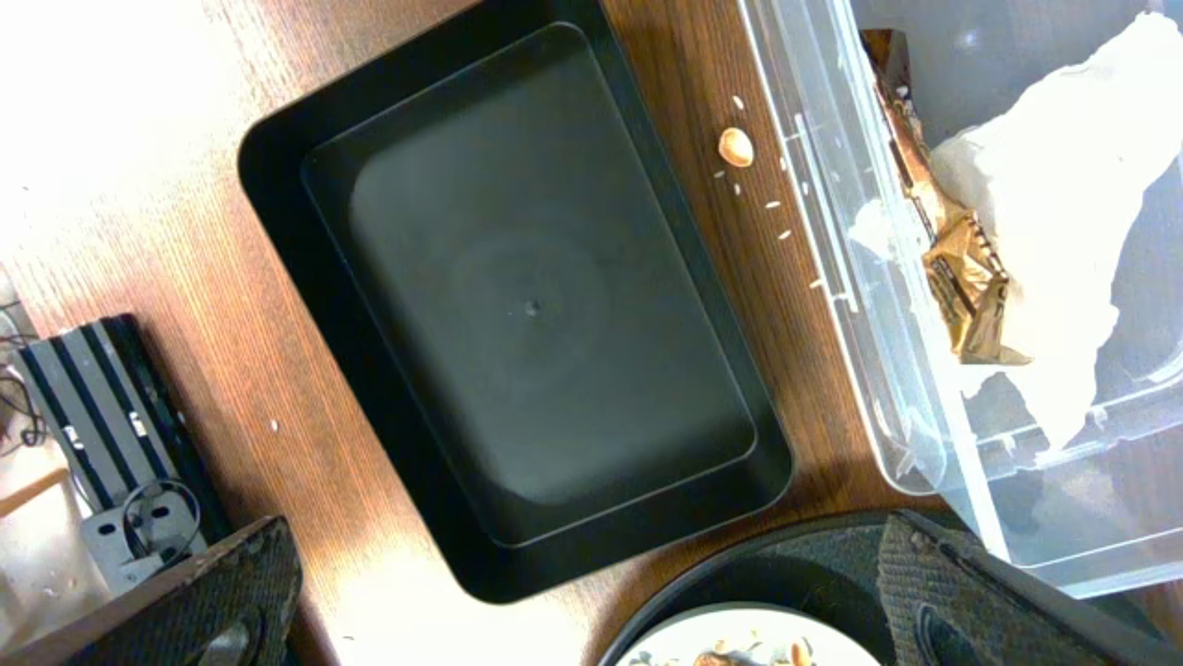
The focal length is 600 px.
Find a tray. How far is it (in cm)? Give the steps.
Position in the image: (463, 185)
Endpoints: (399, 49), (639, 551)
Span in pixels = √((639 − 399)² + (551 − 49)²) = 556 px
True span ≈ 27.3 cm
Depth = focal length × true span / span in pixels = 600 × 27.3 / 556 = 29.5 cm
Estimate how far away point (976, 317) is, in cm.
26.1
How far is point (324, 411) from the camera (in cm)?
34.6
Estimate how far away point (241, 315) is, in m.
0.337
